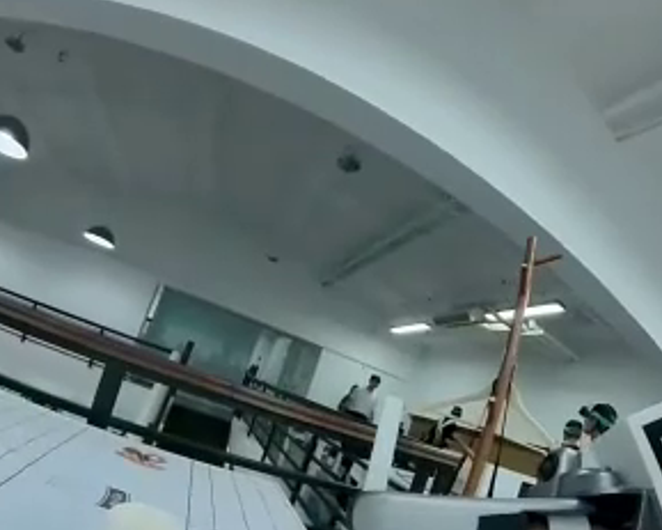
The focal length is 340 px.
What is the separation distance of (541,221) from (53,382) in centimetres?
702.9

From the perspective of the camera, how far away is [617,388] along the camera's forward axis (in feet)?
11.821

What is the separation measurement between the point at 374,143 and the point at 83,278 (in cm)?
542.8

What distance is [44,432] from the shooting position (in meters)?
0.541

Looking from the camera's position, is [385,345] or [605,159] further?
[385,345]

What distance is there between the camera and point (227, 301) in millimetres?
5465

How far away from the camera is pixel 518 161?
65.60 inches

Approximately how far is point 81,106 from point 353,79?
4.121m

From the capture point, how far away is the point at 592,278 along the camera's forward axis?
5.604 ft

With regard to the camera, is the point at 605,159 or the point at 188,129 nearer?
the point at 605,159

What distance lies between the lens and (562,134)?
1.936 metres

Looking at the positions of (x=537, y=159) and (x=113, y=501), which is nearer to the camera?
(x=113, y=501)

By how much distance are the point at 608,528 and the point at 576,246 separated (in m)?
1.962

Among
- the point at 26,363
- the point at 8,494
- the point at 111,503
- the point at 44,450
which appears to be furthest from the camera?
the point at 26,363

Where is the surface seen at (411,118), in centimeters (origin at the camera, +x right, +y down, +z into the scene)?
(31.9, -60.2, 143.5)

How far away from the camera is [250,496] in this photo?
0.657 metres

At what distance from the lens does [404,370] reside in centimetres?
592.0

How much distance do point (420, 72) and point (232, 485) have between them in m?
1.772

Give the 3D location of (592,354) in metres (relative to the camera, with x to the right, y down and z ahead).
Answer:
(3.691, 1.013, 4.168)

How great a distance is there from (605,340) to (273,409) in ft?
16.794

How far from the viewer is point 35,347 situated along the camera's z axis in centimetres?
493.5

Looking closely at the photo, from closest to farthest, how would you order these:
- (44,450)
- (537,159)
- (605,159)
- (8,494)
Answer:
1. (8,494)
2. (44,450)
3. (537,159)
4. (605,159)

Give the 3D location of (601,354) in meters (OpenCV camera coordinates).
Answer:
(3.768, 0.984, 4.066)
